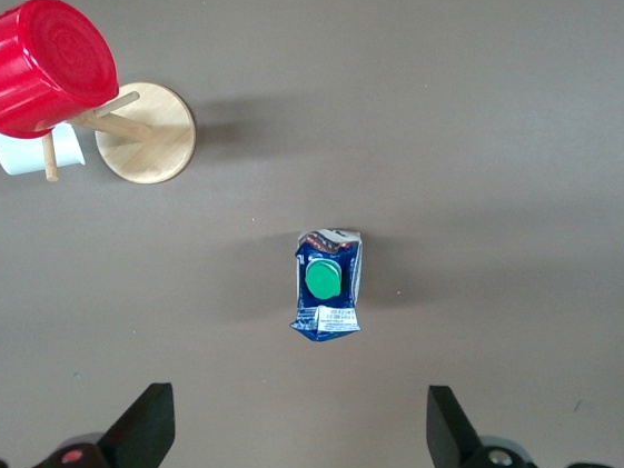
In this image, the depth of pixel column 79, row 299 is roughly 59.6 cm.
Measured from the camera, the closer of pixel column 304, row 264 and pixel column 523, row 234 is pixel column 304, row 264.
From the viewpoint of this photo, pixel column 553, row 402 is 57.7 cm away.
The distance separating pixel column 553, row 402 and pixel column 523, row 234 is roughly 24.4 cm.
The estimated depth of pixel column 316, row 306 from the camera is 38.1 cm.
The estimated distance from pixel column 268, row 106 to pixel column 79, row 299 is 36.7 cm.
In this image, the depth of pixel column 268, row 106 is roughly 55.4 cm.
